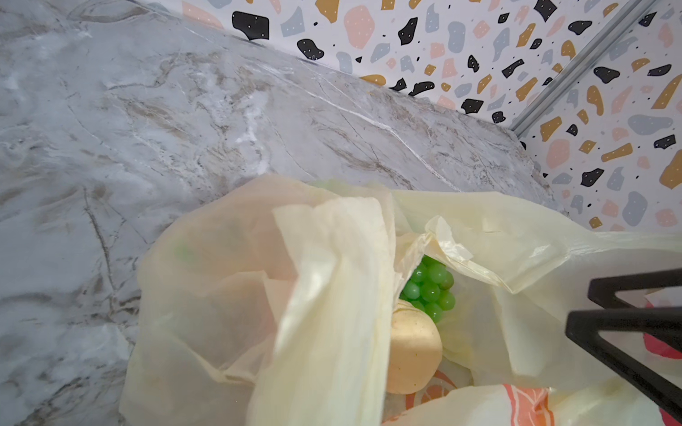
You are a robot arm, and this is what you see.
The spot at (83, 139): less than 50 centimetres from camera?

Yes

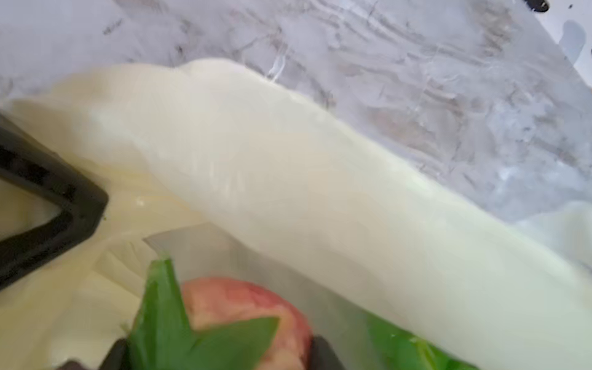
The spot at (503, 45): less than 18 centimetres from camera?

No

